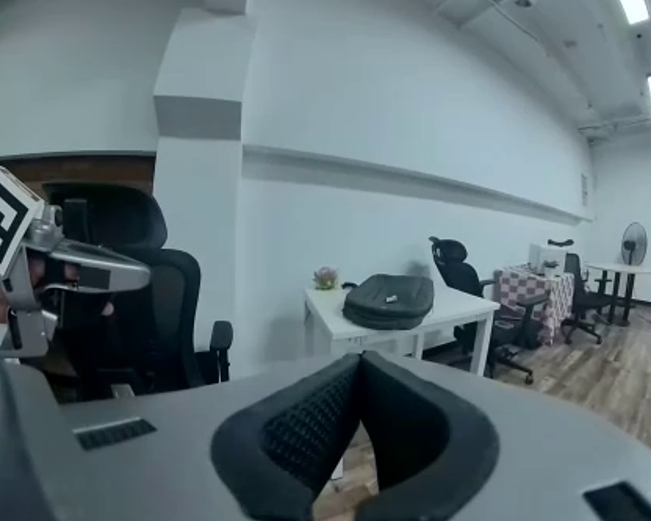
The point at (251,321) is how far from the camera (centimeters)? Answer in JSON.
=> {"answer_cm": 139.8}
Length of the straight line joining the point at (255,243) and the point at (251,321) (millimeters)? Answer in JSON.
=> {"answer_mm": 462}
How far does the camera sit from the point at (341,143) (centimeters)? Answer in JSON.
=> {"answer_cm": 125.1}
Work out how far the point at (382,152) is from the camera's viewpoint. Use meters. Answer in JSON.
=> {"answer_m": 1.327}
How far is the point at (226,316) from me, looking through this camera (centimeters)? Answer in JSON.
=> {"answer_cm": 117.0}
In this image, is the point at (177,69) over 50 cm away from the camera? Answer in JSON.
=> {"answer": true}
